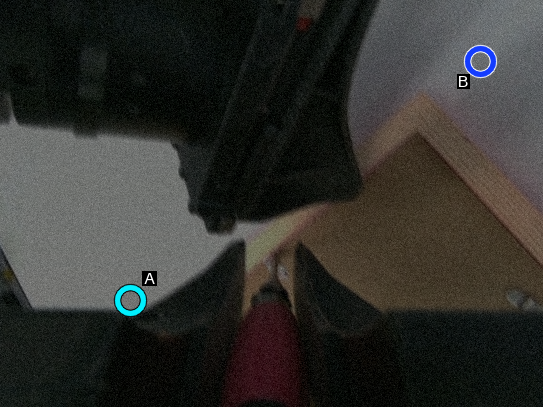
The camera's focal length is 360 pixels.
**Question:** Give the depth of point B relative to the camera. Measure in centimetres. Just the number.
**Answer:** 18.3

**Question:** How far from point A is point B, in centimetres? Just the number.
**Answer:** 29.4

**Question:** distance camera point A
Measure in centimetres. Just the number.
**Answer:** 29.6

